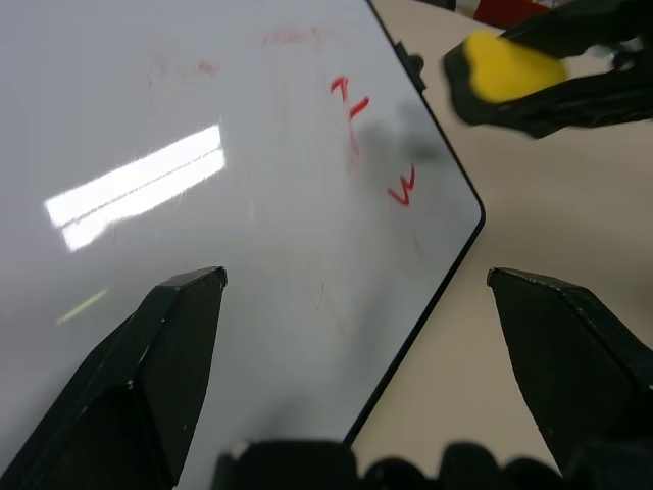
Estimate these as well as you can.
- The spot at pixel (359, 219) is it farther from camera than the spot at pixel (613, 340)? (Y/N)
- Y
- Camera distance of the spot at pixel (535, 44)? Answer in a sentence.
- The z-distance from the camera to the spot at pixel (535, 44) is 17.9 centimetres.
- Which is closer to the camera if you compare the spot at pixel (427, 266) and the spot at pixel (286, 273)? Answer in a sentence.
- Between the spot at pixel (427, 266) and the spot at pixel (286, 273), the one more in the foreground is the spot at pixel (286, 273).
- How far are the spot at pixel (563, 350) and the spot at pixel (427, 266) from each other? Answer in a sentence.
- The distance from the spot at pixel (563, 350) to the spot at pixel (427, 266) is 13.6 centimetres.
- From this vantage point, how far off is the spot at pixel (563, 350)? Answer in a sentence.
- The spot at pixel (563, 350) lies at roughly 7.3 centimetres from the camera.
- Give the depth of the spot at pixel (517, 274) relative to the camera. Answer in a sentence.
- The distance between the lens and the spot at pixel (517, 274) is 9.2 centimetres.
- Q: distance between the spot at pixel (286, 273) and the spot at pixel (517, 274)? Answer in a sentence.
- Going straight from the spot at pixel (286, 273) to the spot at pixel (517, 274) covers 8.3 centimetres.
